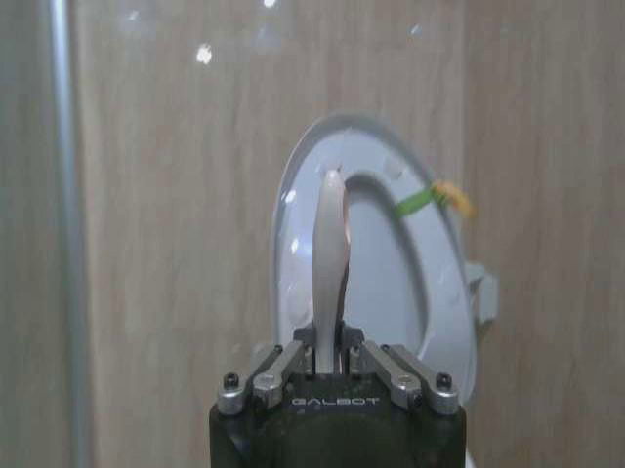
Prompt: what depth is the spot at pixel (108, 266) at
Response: Depth: 745 millimetres.

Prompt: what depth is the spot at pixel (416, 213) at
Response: Depth: 618 millimetres.

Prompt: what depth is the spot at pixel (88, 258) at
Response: Depth: 736 millimetres.

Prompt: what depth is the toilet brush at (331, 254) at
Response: Depth: 167 millimetres.

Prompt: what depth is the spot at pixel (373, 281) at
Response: Depth: 628 millimetres.

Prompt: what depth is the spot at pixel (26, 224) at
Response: Depth: 630 millimetres.

